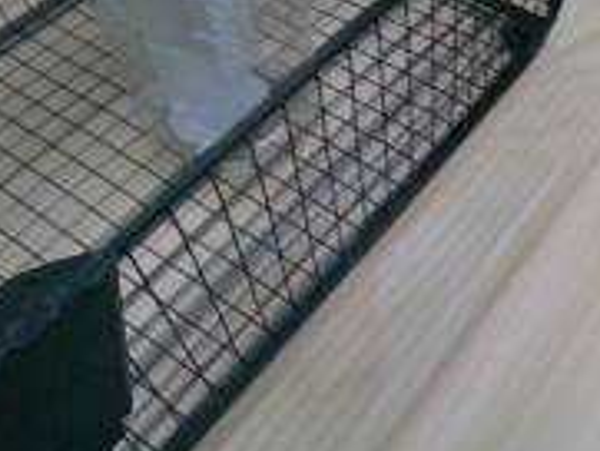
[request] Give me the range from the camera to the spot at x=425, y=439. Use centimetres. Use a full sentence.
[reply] The range from the camera to the spot at x=425, y=439 is 23.2 cm.
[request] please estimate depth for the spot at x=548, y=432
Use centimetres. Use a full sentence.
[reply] The distance between the camera and the spot at x=548, y=432 comes out to 22.7 cm.
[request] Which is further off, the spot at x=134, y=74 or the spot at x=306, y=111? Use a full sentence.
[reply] Between the spot at x=306, y=111 and the spot at x=134, y=74, the one that lies farther from the camera is the spot at x=306, y=111.
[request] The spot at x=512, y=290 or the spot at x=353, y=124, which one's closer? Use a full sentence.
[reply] Of the spot at x=512, y=290 and the spot at x=353, y=124, the one nearer the lens is the spot at x=512, y=290.
